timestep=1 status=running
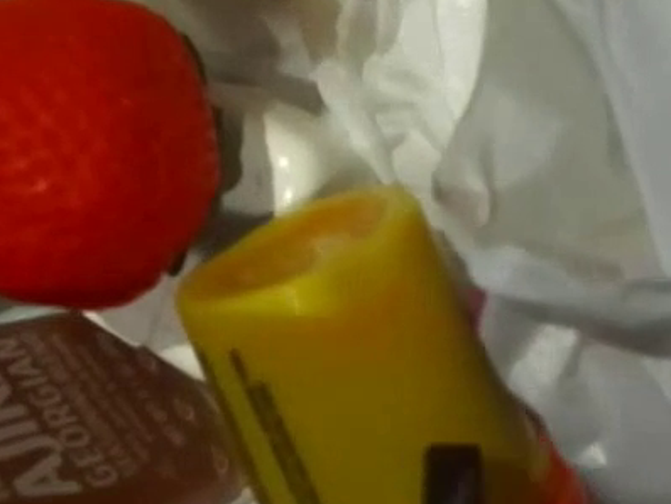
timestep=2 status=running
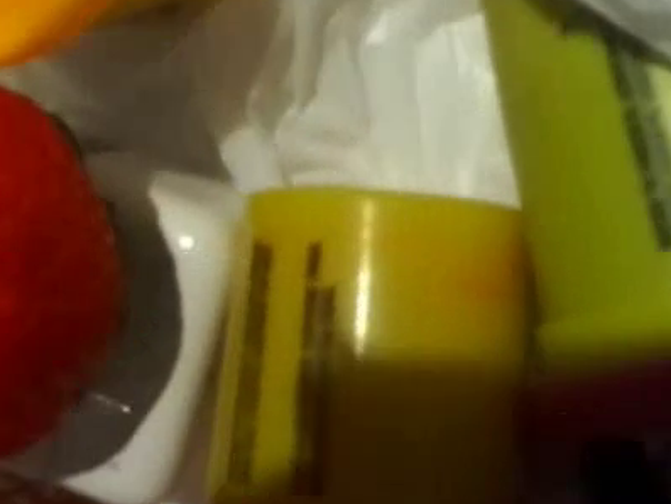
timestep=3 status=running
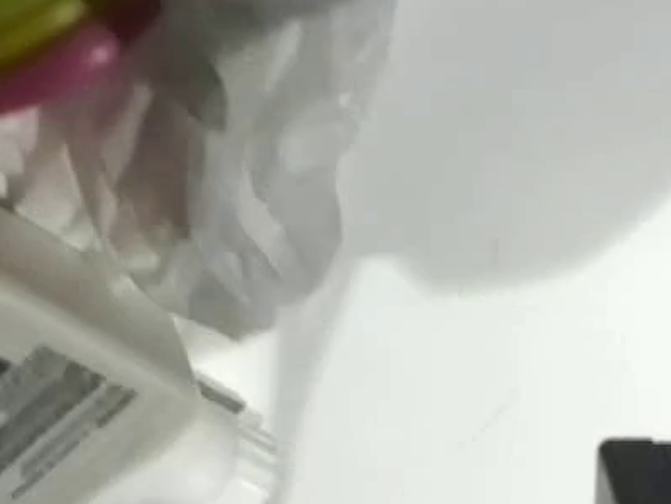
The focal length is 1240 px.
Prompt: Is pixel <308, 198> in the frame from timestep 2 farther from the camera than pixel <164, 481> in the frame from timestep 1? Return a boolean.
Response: False

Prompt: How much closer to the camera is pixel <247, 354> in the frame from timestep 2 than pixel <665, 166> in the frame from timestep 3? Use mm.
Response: 181 mm

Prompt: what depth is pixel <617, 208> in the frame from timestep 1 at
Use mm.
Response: About 143 mm

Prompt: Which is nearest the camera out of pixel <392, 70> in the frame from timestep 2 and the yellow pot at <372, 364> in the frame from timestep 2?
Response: The yellow pot at <372, 364> in the frame from timestep 2

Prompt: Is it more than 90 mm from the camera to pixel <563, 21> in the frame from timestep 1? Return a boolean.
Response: True

